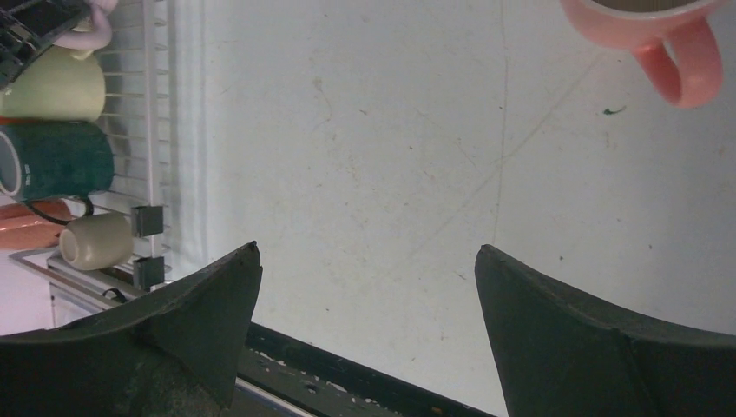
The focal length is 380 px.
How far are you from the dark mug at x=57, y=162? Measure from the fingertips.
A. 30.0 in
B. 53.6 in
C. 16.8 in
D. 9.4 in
C
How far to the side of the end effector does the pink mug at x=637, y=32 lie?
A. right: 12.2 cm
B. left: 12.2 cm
A
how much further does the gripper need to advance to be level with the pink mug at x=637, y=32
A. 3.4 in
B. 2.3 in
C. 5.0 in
A
